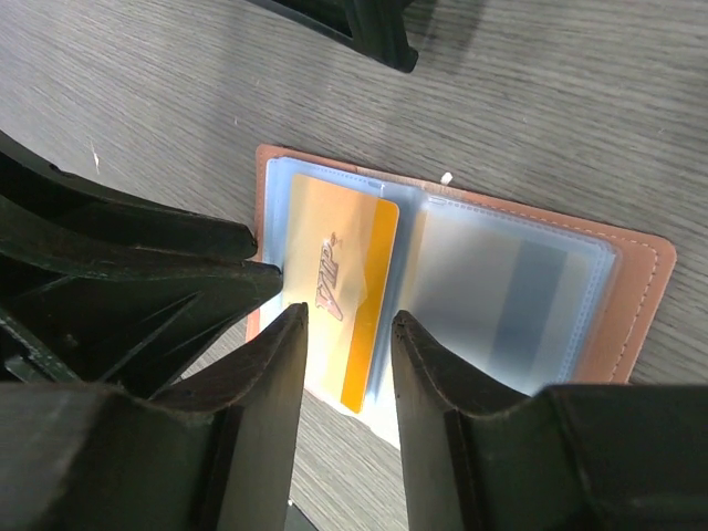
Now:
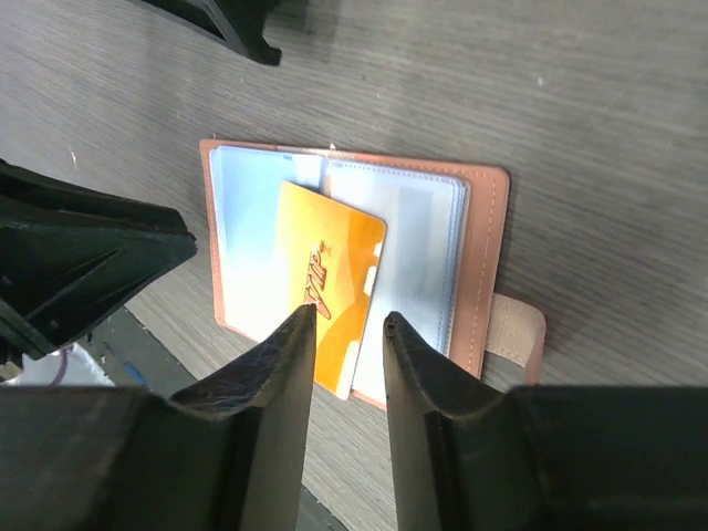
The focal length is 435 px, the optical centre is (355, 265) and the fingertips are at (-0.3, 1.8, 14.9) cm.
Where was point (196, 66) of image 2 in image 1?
[268, 68]
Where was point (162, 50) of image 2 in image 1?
[225, 47]
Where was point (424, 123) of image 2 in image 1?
[590, 157]
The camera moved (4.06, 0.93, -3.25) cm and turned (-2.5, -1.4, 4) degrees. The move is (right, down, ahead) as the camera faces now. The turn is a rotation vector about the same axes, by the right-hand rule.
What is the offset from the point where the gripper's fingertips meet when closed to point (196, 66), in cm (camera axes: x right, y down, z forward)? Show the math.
Match in image 1: (268, 68)
Lens distortion: small
Corrected for the turn = (268, 68) rotated by (2.5, 1.4, -4) degrees = (263, 52)
Shift in x = 263 - 196 = 67 px
Pixels from centre = 263 - 355 = -92 px
Depth = (focal length * move right - pixels from centre * move ahead) / shift = (435 * 4.06 - (-92) * (-3.25)) / 67 = (1766.1 - 299) / 67 = 1467.1 / 67 = 21.9 cm
Right of the camera = (x - centre x) * depth / focal length = (196 - 355) * 21.9 / 435 = -8.0 cm
Down from the camera = (y - centre y) * depth / focal length = (66 - 265) * 21.9 / 435 = -10.0 cm
From the fingertips = (right, down, depth) - fingertips = (-8.0, -10.0, 21.9) - (-0.3, 1.8, 14.9) = (-7.7, -11.8, 7.0) cm
If I closed now, would that point be between the fingertips? no
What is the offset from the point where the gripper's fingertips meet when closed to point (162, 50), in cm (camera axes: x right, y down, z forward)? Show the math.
Match in image 1: (225, 47)
Lens distortion: small
Corrected for the turn = (225, 47) rotated by (2.5, 1.4, -4) degrees = (218, 34)
Shift in x = 218 - 162 = 56 px
Pixels from centre = 218 - 355 = -137 px
Depth = (focal length * move right - pixels from centre * move ahead) / shift = (435 * 4.06 - (-137) * (-3.25)) / 56 = (1766.1 - 445.25) / 56 = 1320.85 / 56 = 23.6 cm
Right of the camera ≈ -10.6 cm
Down from the camera ≈ -11.8 cm
From the fingertips = (right, down, depth) - fingertips = (-10.6, -11.8, 23.6) - (-0.3, 1.8, 14.9) = (-10.3, -13.6, 8.7) cm
If I closed now, would that point be between the fingertips? no
